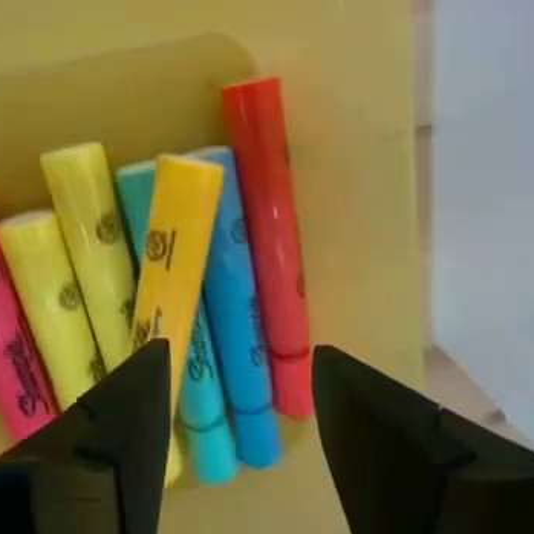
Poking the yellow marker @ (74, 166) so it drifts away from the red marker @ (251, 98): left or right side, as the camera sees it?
right
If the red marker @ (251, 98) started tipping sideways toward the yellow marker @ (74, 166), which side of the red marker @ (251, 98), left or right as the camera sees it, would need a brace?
left
